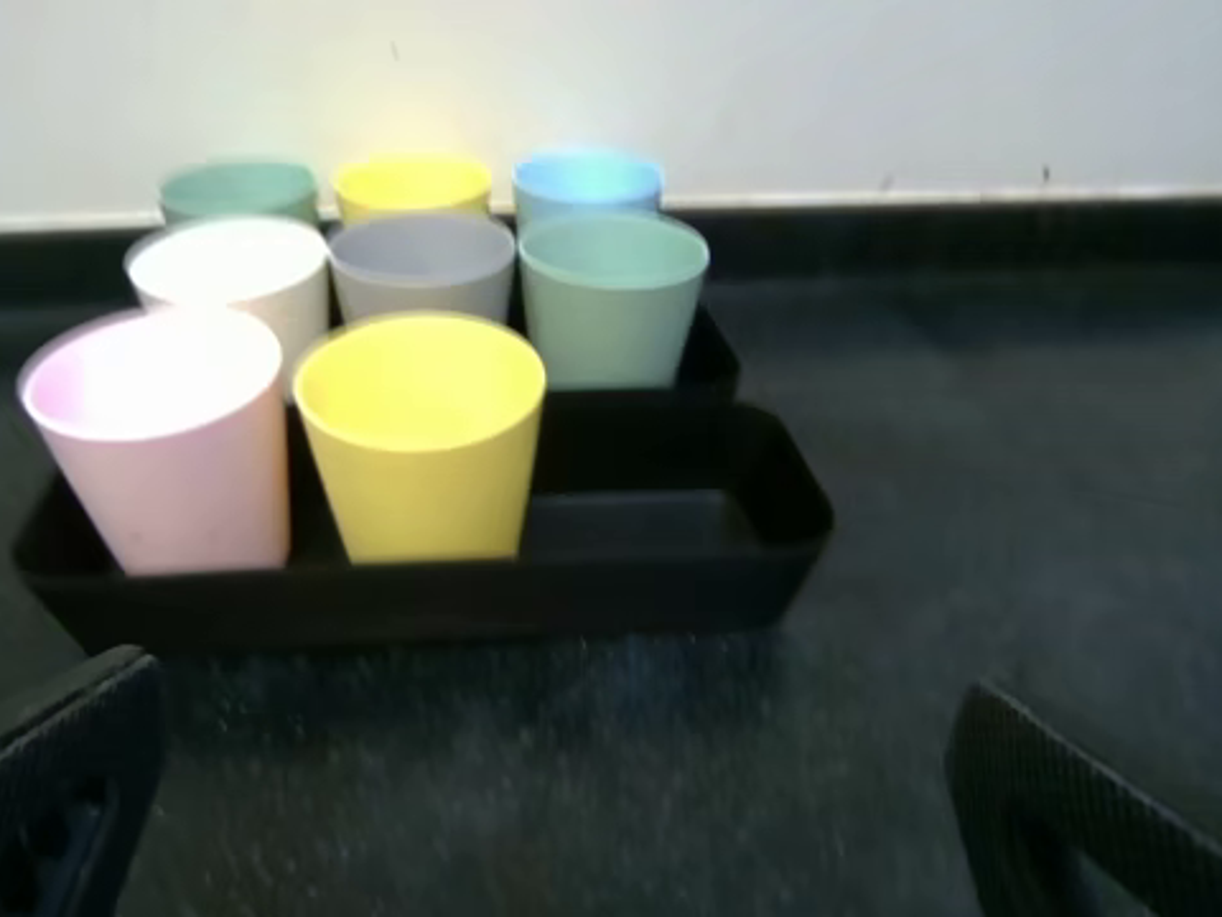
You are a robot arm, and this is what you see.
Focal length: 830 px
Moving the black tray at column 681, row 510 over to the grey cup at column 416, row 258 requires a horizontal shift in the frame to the left.
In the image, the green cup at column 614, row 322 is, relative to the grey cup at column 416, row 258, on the right.
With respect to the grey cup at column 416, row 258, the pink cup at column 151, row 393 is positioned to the left in the frame.
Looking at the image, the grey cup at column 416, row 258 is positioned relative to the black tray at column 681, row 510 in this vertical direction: up.
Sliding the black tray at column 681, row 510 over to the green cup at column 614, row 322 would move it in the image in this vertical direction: up.
